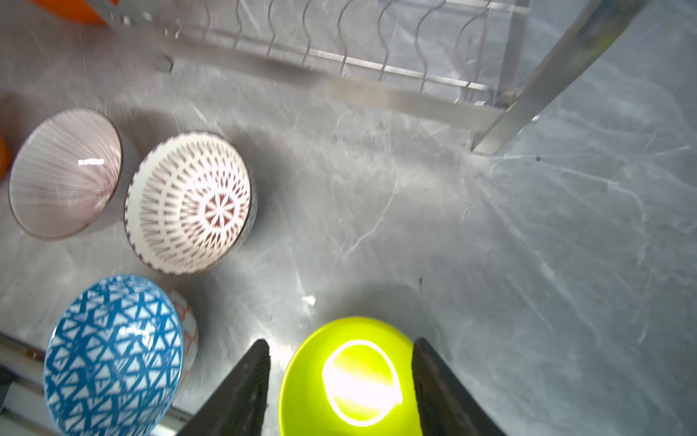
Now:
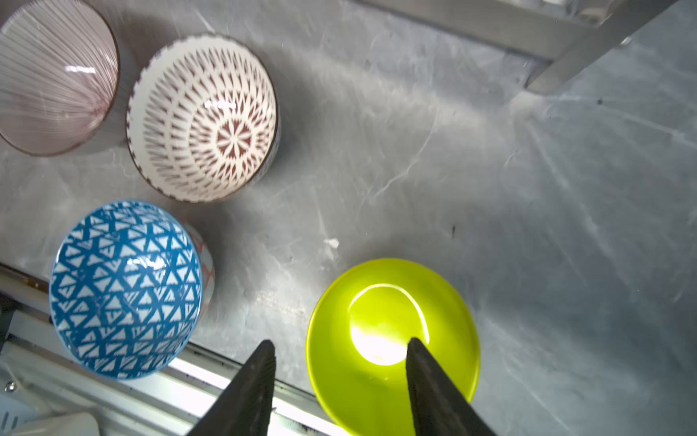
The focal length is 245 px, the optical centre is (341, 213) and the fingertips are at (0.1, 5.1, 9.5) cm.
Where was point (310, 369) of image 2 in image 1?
[282, 433]
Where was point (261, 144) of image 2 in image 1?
[242, 213]
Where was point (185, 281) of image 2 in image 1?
[172, 345]
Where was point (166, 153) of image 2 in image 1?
[158, 229]
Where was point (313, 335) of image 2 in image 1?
[287, 395]
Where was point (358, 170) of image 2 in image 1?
[331, 230]
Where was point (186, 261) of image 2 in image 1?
[173, 325]
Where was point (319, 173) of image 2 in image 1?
[296, 235]
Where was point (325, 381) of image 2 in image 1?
out of view
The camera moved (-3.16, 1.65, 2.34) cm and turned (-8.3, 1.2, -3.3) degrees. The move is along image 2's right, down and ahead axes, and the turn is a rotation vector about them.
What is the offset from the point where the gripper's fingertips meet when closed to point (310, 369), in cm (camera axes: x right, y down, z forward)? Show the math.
Match in image 1: (282, 433)
Lens distortion: small
With the camera's turn undone = (282, 433) rotated by (8.3, -1.2, 3.3) degrees = (273, 374)
Parallax in x = 273 - 310 = -37 px
Pixels from centre = 273 - 341 = -68 px
Depth = (focal length · move right - pixels from centre · move ahead) / parallax = (245 · (-3.16) - (-68) · 2.34) / (-37) = (-774.2 - (-159.12)) / (-37) = -615.08 / (-37) = 16.6 cm
Right of the camera ≈ -2.1 cm
Down from the camera ≈ 9.9 cm
Offset = (right, down, depth) - fingertips = (-2.1, 9.9, 16.6) - (0.1, 5.1, 9.5) = (-2.2, 4.8, 7.1) cm
Between the fingers? no
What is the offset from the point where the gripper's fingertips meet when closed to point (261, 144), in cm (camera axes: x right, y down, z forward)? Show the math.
Match in image 1: (242, 213)
Lens distortion: small, but non-square pixels can throw off triangulation
Estimated depth ≈ 21.6 cm
Right of the camera ≈ -7.0 cm
Down from the camera ≈ -5.7 cm
Offset = (right, down, depth) - fingertips = (-7.0, -5.7, 21.6) - (0.1, 5.1, 9.5) = (-7.1, -10.8, 12.1) cm
Between the fingers? no
